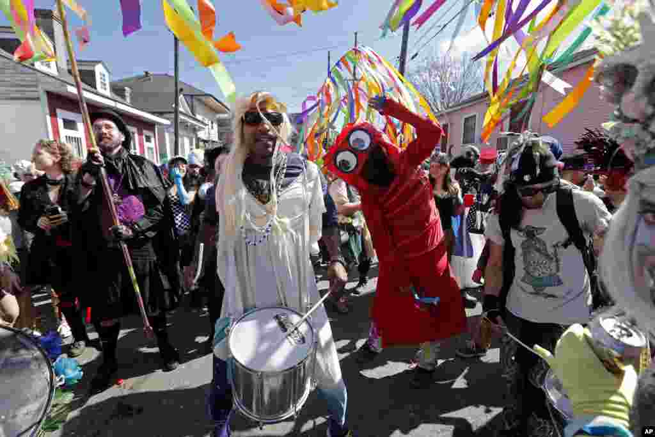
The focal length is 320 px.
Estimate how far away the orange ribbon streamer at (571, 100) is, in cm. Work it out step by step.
Edges: (593, 66), (543, 121)
True span ≈ 35.9 cm
Span in the image = √((593 − 543)² + (121 − 66)²) = 74 px
Distance = focal length × true span / span in the image = 320 × 35.9 / 74 = 155.2 cm
